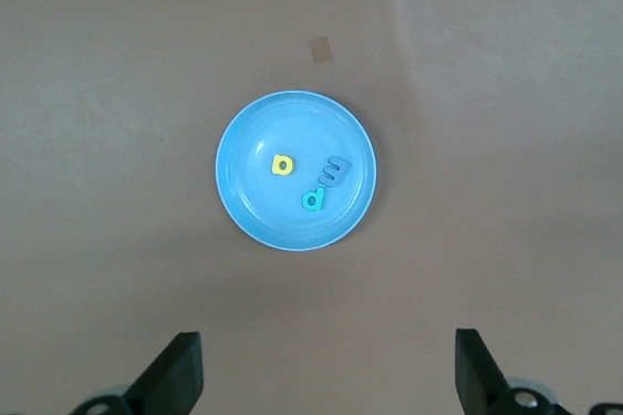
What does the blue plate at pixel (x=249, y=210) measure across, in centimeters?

The real-world width of the blue plate at pixel (x=249, y=210) is close to 19.9 centimeters.

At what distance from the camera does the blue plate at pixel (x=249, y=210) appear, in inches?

In camera coordinates, the blue plate at pixel (x=249, y=210) has a depth of 21.5 inches.

